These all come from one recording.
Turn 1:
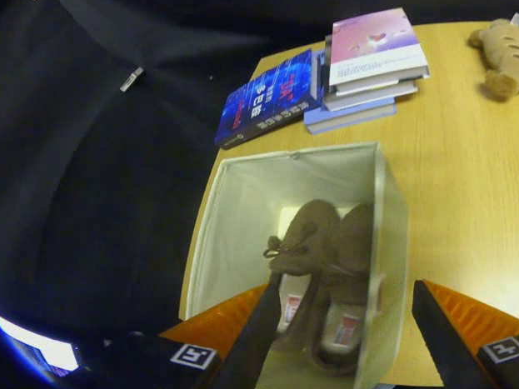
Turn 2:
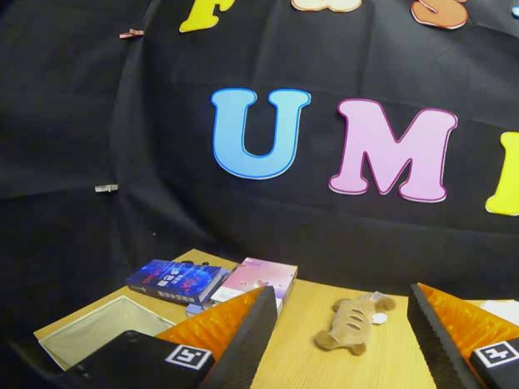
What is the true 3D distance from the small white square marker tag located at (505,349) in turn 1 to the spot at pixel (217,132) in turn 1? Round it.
26 inches
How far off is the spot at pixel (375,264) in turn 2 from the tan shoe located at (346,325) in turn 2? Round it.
14 inches
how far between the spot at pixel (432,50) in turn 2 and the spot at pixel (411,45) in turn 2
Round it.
3 inches
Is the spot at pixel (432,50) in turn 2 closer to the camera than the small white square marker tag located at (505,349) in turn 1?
Nope
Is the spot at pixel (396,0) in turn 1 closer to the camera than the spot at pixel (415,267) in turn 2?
Yep
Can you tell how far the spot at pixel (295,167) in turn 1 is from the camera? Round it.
12 inches
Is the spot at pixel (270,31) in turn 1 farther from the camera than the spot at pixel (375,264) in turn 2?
Nope
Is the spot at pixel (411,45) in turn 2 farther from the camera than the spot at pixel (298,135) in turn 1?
Yep
